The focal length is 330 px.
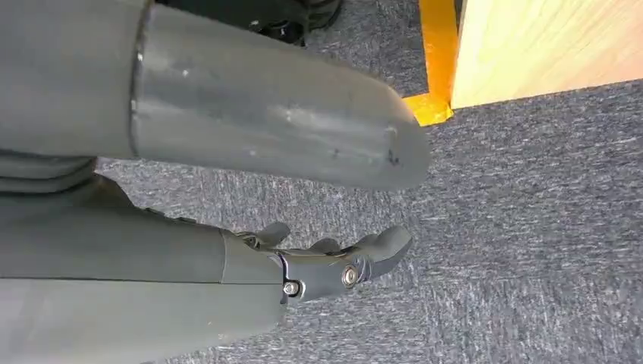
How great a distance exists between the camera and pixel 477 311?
0.596 metres

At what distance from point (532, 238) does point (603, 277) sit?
11.8 centimetres

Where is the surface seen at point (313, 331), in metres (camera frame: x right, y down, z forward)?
(-0.018, 0.318, 0.706)

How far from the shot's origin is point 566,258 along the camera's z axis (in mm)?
548

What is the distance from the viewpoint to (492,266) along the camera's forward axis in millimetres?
585

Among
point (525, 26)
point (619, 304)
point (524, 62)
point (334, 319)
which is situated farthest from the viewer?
point (334, 319)

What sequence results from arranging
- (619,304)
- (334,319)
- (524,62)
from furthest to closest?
(334,319) > (619,304) > (524,62)

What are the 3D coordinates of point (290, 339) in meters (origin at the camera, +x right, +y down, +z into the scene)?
(-0.071, 0.344, 0.725)

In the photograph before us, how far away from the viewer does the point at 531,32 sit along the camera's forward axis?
294mm

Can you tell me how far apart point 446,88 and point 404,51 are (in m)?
0.108

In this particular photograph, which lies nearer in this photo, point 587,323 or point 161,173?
point 587,323

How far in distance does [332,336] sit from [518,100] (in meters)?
0.579

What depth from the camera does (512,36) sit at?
0.976 ft

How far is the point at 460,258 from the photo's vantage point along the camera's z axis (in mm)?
603

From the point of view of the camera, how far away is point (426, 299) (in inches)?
24.62

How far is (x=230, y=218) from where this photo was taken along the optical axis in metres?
0.771

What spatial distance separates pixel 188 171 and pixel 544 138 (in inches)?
29.68

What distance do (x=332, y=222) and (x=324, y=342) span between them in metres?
0.259

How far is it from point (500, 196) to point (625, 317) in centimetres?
26.7

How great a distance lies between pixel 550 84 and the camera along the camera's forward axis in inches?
19.20

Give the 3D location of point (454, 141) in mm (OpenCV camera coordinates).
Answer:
(243, -79, 601)

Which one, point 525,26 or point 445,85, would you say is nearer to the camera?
point 525,26
